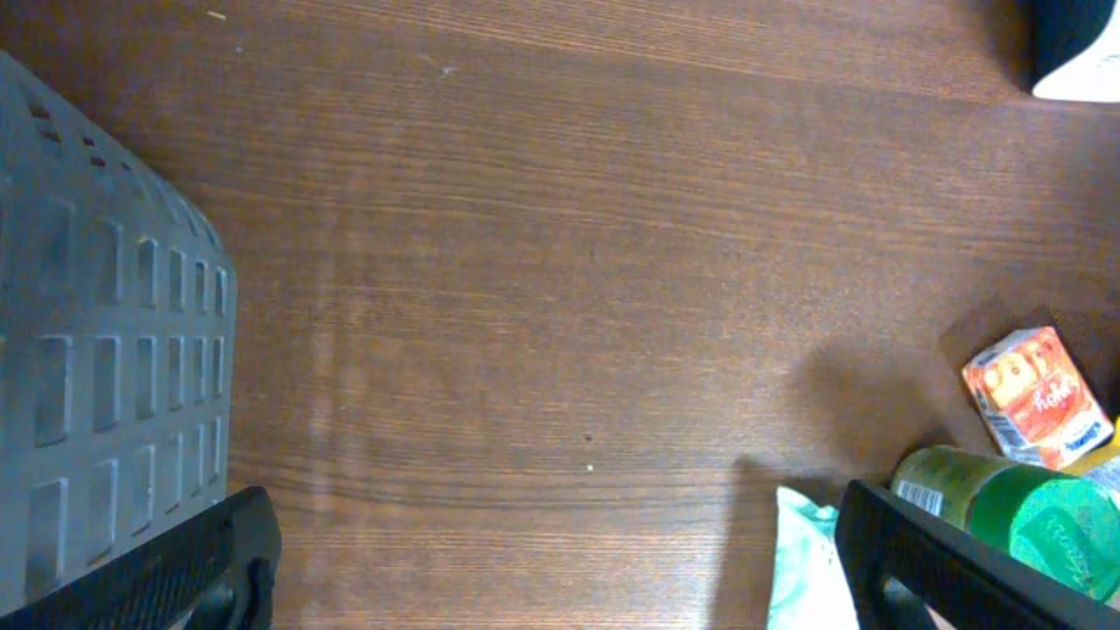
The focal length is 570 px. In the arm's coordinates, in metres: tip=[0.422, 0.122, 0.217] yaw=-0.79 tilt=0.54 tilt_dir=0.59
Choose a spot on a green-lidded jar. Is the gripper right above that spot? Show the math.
Green-lidded jar: at (1040, 513)
Spot straight below the gripper: (512, 405)
Gap right in the image ≈ 0.249 m
Gap up in the image ≈ -0.044 m
Image right, in the arm's axes = (cos(yaw), sin(yaw)) = (cos(-0.79), sin(-0.79)) = (0.704, -0.710)
Image up, in the arm's axes = (-sin(yaw), cos(yaw)) = (0.710, 0.704)
Move = gap right × image right + gap up × image up = 0.249 × (0.704, -0.710) + (-0.044) × (0.710, 0.704) = (0.144, -0.208) m
Goal = tip + move = (0.422, 0.122) + (0.144, -0.208) = (0.566, -0.086) m
Length of the move = √(0.144² + (-0.208)²) = 0.253 m
Lined up (within 0.02 m)? 0.253 ≥ 0.02, so no
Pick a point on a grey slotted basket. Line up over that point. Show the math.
Grey slotted basket: at (118, 280)
Spot straight below the gripper: (512, 405)
Gap right in the image ≈ -0.132 m
Gap up in the image ≈ 0.050 m
Image right, in the arm's axes = (cos(yaw), sin(yaw)) = (cos(-0.79), sin(-0.79)) = (0.704, -0.710)
Image up, in the arm's axes = (-sin(yaw), cos(yaw)) = (0.710, 0.704)
Move = gap right × image right + gap up × image up = -0.132 × (0.704, -0.710) + 0.050 × (0.710, 0.704) = (-0.057, 0.129) m
Goal = tip + move = (0.422, 0.122) + (-0.057, 0.129) = (0.365, 0.251) m
Length of the move = √((-0.057)² + 0.129²) = 0.141 m
Lined up already (within 0.02 m)? 0.141 ≥ 0.02, so no
